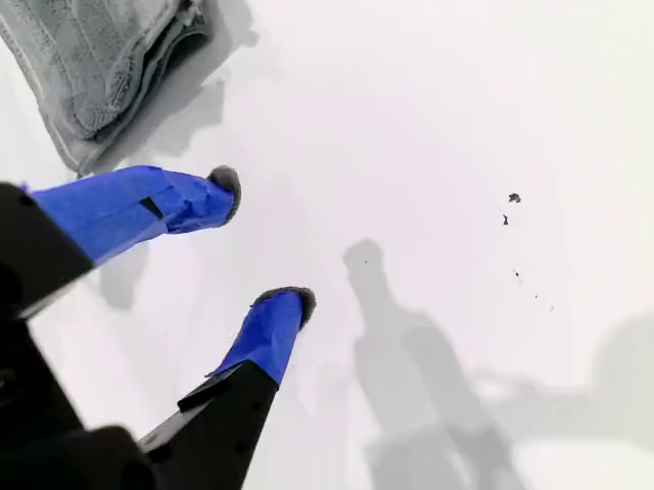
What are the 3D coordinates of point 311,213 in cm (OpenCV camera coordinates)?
(-1.0, -1.5, 22.7)

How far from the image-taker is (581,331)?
0.542ft

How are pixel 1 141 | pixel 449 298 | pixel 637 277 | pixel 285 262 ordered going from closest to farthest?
pixel 637 277, pixel 449 298, pixel 285 262, pixel 1 141

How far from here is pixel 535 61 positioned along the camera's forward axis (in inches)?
6.69

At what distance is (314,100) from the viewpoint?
0.737 feet

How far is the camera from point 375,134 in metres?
0.208

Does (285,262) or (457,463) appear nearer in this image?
(457,463)

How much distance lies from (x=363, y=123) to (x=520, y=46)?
70mm

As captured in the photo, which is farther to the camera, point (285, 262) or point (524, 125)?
point (285, 262)

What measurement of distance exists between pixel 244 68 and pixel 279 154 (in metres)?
0.053

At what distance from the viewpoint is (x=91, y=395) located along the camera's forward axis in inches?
12.27

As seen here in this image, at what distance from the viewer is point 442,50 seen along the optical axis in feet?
0.615

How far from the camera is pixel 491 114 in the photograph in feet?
0.591

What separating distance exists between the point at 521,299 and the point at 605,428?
0.051 metres

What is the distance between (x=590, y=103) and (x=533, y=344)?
8.9cm

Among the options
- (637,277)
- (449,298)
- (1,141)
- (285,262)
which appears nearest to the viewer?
(637,277)

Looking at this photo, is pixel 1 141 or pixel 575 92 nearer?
pixel 575 92

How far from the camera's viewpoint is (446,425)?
0.194 meters

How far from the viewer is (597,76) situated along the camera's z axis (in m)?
0.160

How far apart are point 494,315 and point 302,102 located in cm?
13.3

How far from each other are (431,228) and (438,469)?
0.099 m

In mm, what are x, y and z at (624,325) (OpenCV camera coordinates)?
(100, 28, 158)

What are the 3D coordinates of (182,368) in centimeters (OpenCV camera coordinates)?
(-8.8, 7.3, 27.4)
